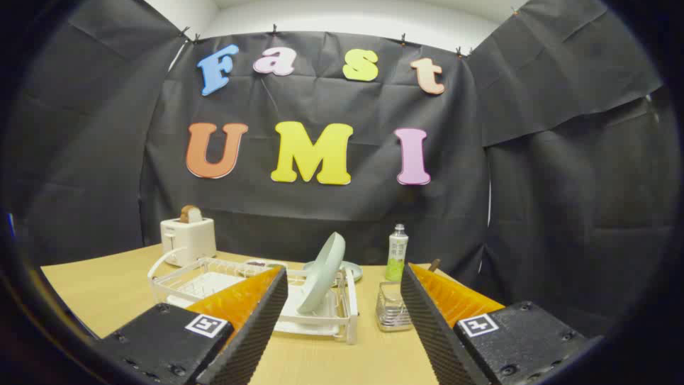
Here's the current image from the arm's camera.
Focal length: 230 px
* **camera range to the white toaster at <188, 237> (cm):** 56.7
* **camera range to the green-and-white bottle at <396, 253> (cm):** 69.4
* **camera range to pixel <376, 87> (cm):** 105.6
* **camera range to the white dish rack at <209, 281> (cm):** 48.8
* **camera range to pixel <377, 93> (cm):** 105.7
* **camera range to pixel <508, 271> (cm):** 77.9
